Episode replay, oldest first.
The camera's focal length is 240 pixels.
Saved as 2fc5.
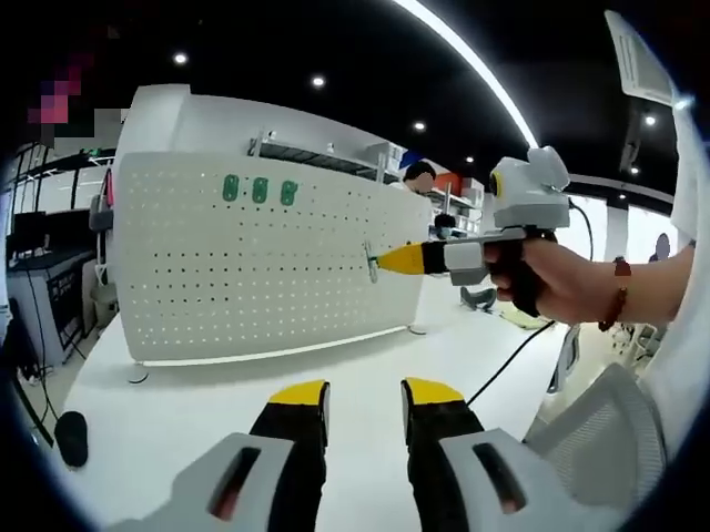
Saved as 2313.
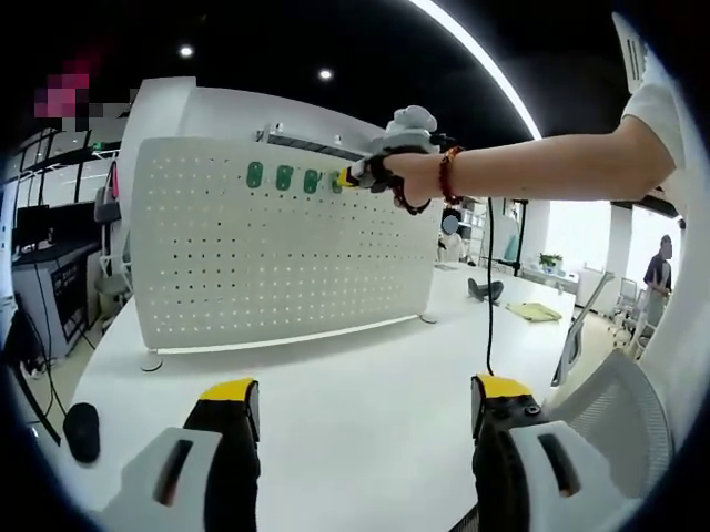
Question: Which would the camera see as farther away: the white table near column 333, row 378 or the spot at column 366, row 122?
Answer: spot at column 366, row 122

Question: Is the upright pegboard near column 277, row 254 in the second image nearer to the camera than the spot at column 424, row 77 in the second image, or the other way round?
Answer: upright pegboard near column 277, row 254 in the second image

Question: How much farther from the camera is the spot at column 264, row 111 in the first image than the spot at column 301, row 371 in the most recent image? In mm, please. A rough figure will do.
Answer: 1866

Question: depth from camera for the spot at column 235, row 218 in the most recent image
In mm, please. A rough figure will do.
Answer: 337

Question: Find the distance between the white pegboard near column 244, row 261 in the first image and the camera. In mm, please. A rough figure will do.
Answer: 366

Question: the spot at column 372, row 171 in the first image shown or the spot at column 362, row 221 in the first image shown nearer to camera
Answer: spot at column 362, row 221 in the first image shown

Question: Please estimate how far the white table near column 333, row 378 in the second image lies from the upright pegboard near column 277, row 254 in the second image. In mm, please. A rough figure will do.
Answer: 233

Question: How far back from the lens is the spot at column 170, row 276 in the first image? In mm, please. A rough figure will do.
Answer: 290

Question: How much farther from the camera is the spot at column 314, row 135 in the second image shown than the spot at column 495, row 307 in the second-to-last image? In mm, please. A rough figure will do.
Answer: 1711

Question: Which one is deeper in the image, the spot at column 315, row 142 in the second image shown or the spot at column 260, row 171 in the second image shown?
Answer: spot at column 315, row 142 in the second image shown

